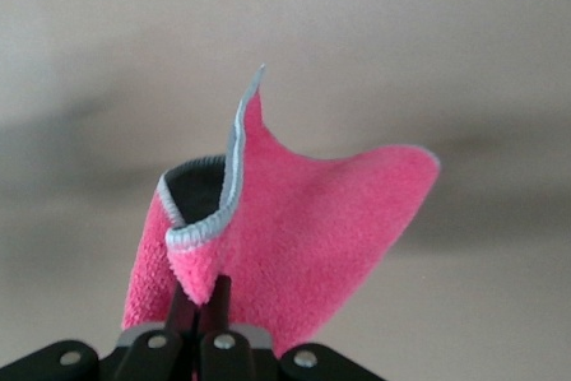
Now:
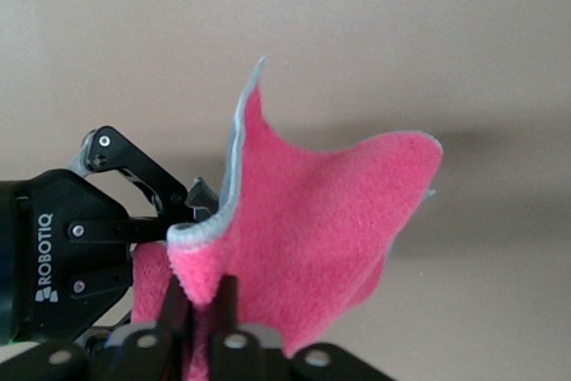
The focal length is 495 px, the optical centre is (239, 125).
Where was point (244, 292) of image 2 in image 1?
[241, 296]
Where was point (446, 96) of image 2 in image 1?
[436, 106]
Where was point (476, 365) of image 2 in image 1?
[481, 363]
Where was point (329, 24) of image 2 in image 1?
[322, 45]
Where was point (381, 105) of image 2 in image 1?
[375, 118]
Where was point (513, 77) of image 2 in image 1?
[497, 86]
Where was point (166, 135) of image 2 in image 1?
[175, 155]
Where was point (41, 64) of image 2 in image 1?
[54, 93]
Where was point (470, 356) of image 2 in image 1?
[476, 354]
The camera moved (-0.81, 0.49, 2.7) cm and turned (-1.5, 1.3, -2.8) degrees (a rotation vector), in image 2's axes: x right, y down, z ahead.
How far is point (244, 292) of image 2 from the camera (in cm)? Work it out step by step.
Same point in image 1: (241, 296)
Lens distortion: small
With the camera's turn undone = (241, 296) rotated by (1.5, -1.3, 2.8) degrees = (222, 281)
Disparity in x = 222 - 244 = -22 px
Pixels from centre = 222 - 239 = -17 px
Depth = (focal length * move right - pixels from centre * move ahead) / disparity = (495 * (-0.81) - (-17) * 2.7) / (-22) = (-400.95 - (-45.9)) / (-22) = -355.05 / (-22) = 16.1 cm
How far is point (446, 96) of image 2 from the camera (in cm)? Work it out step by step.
Same point in image 1: (436, 106)
Lens distortion: small
With the camera's turn undone = (436, 106) rotated by (1.5, -1.3, 2.8) degrees = (424, 103)
Disparity in x = 424 - 446 = -22 px
Pixels from centre = 424 - 239 = 185 px
Depth = (focal length * move right - pixels from centre * move ahead) / disparity = (495 * (-0.81) - 185 * 2.7) / (-22) = (-400.95 - 499.5) / (-22) = -900.45 / (-22) = 40.9 cm
